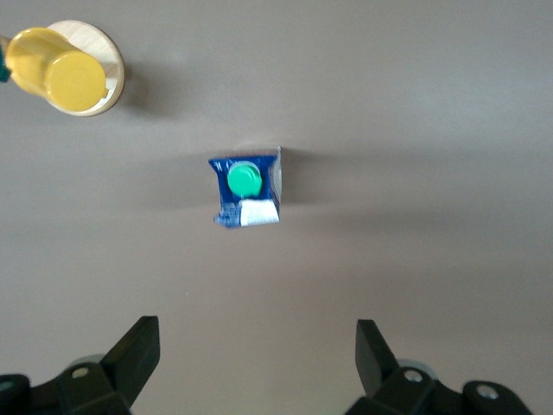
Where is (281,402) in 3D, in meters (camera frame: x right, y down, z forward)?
(0.004, 0.365, 0.636)

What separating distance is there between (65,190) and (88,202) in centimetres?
4.2

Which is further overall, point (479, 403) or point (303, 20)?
point (303, 20)

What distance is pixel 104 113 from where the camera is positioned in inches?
20.43

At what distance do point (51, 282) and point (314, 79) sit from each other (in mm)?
564

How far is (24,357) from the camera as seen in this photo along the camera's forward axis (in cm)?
61.8

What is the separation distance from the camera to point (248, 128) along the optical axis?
0.522 metres

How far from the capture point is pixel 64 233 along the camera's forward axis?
563 millimetres

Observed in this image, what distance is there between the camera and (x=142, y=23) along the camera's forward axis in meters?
0.489

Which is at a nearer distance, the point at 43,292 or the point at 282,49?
the point at 282,49

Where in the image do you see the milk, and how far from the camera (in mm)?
(247, 188), 336 mm

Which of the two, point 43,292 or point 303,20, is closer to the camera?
point 303,20

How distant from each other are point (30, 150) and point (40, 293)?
0.250 metres

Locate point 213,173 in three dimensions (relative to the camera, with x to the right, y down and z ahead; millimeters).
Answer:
(-105, -61, 539)

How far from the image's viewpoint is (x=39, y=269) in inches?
22.75

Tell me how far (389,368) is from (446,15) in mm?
542

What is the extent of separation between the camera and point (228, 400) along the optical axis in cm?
63.7

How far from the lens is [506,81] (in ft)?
1.647
